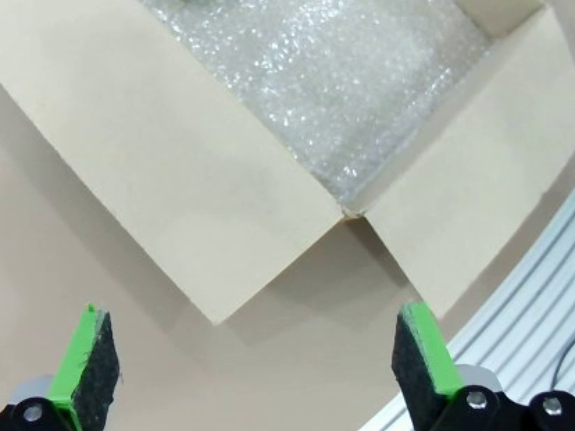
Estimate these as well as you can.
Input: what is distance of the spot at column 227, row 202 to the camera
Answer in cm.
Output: ~33.9 cm
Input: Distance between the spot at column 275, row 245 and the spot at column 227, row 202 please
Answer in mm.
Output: ~44 mm
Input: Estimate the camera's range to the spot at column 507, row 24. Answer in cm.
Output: ~41.7 cm
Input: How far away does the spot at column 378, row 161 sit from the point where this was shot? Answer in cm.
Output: ~41.6 cm
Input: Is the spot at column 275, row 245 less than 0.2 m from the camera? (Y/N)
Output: N
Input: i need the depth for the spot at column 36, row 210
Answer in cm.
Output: ~39.8 cm
